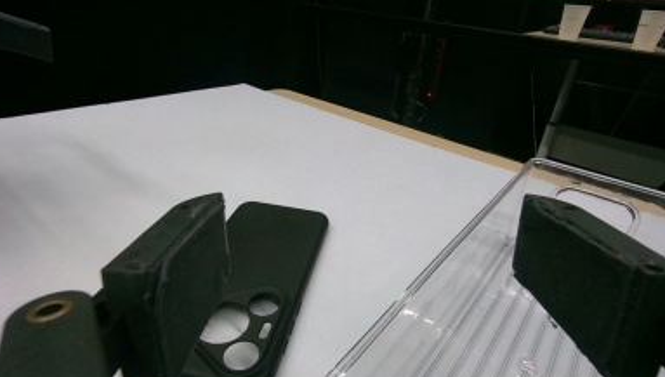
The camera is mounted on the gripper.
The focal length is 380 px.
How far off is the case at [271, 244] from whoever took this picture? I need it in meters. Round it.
Around 0.28 meters.
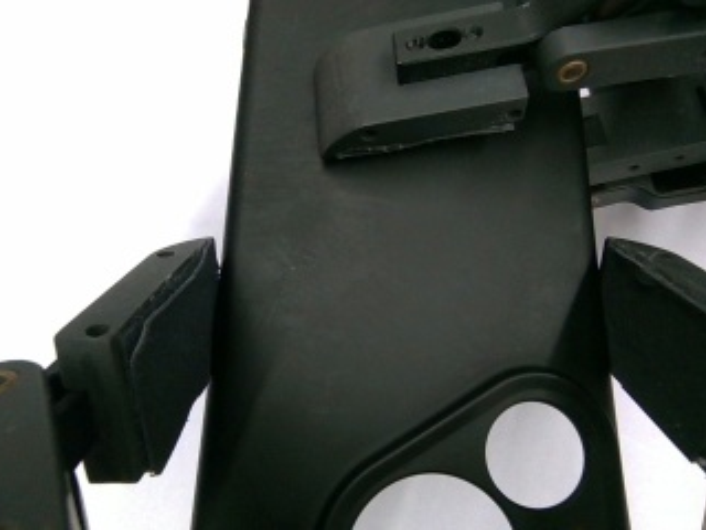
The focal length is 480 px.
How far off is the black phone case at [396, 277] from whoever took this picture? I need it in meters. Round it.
Around 0.09 meters.
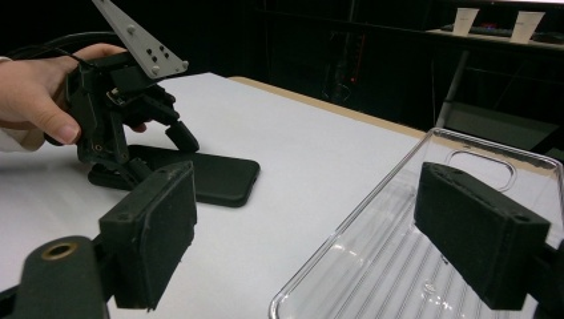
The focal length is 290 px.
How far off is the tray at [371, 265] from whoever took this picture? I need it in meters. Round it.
Around 0.22 meters.
